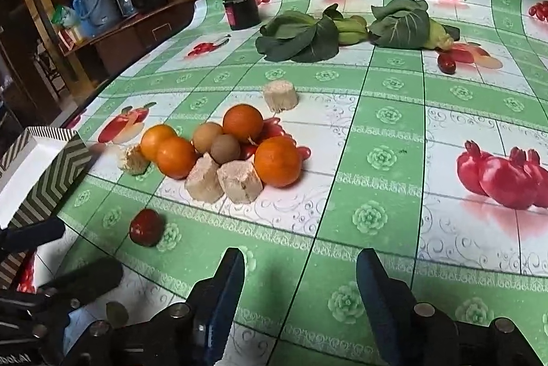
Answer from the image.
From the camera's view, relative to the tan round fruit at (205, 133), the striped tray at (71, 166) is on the left.
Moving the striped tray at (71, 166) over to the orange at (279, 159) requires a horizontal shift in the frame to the right.
